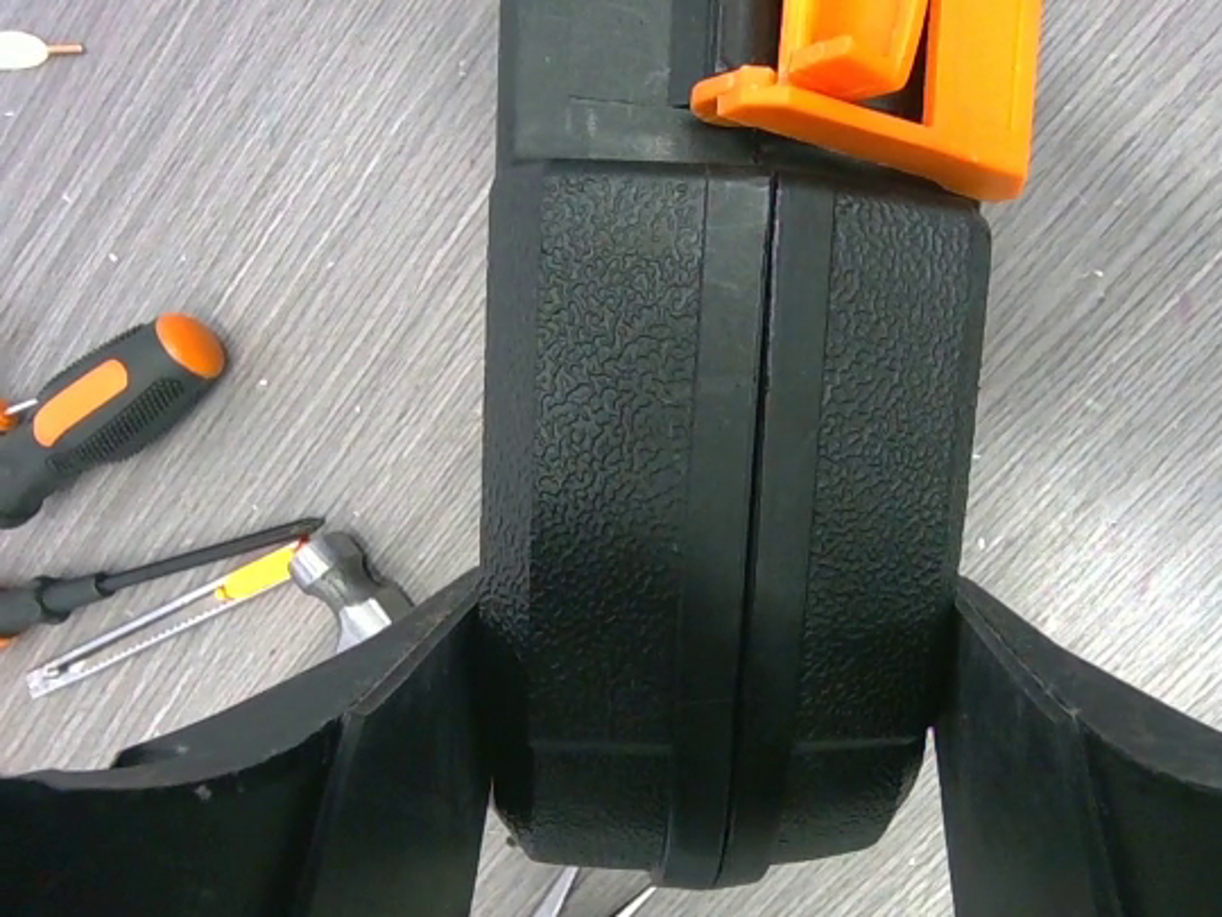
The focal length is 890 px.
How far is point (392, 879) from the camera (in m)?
0.097
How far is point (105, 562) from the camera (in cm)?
30.2
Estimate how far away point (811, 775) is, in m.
0.119
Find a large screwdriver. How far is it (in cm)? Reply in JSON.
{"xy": [123, 397], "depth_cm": 26.4}
